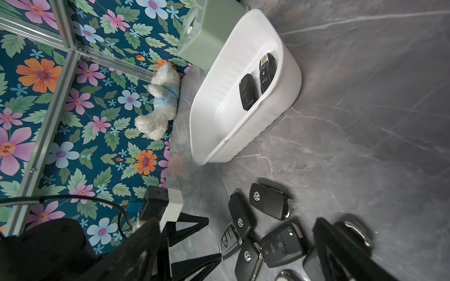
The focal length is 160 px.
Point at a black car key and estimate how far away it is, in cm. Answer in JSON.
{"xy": [268, 199], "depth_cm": 21.4}
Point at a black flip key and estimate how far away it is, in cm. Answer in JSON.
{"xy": [242, 219], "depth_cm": 24.4}
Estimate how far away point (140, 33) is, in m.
0.568
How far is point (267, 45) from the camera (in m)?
0.281
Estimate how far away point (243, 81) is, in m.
0.300
